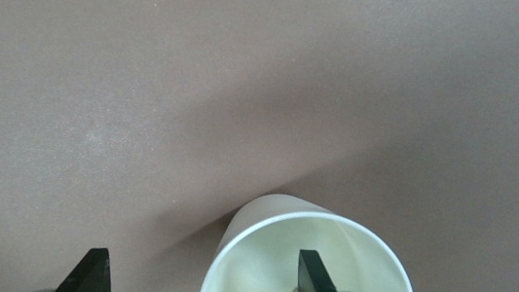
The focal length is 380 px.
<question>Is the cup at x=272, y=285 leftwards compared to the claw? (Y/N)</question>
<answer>N</answer>
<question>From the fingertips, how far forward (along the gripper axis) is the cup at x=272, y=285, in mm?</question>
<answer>42</answer>
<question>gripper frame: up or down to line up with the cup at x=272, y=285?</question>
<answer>down</answer>
